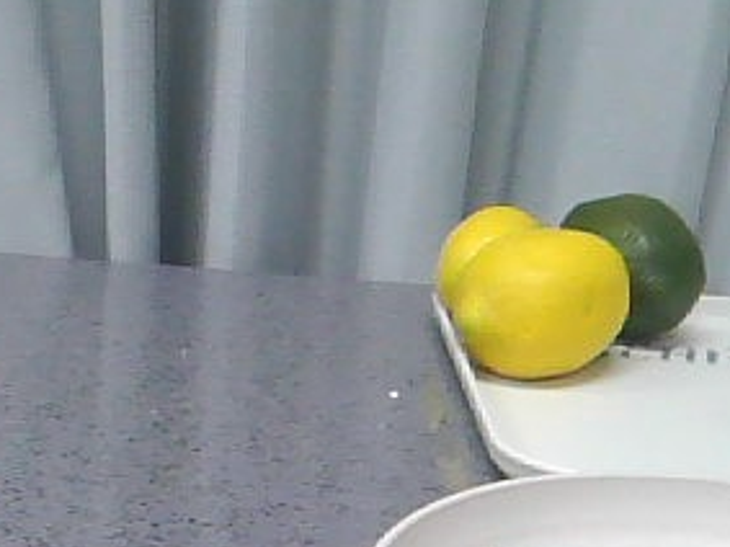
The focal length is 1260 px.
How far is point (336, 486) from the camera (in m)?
0.425
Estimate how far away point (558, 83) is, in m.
0.705
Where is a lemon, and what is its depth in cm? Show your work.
Position in the image: (542, 303)
Opposite edges: (455, 303), (628, 303)
Size in pixels = 628 - 455 = 173 px
Actual size ≈ 7.2 cm
Distance = focal length * actual size / size in pixels = 1260 * 7.2 / 173 = 52.4 cm
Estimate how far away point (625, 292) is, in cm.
53.6
